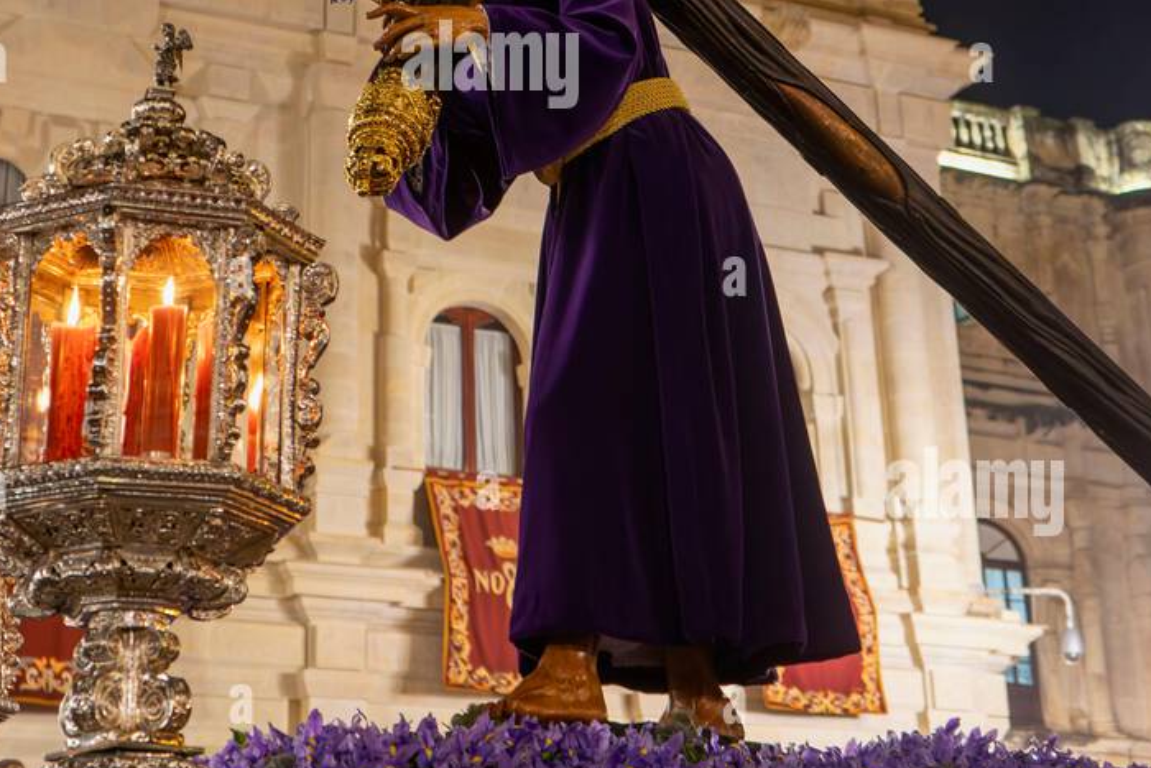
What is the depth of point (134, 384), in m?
3.791
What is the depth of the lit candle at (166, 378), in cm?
385.2
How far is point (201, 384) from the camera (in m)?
3.803
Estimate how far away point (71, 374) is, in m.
3.975
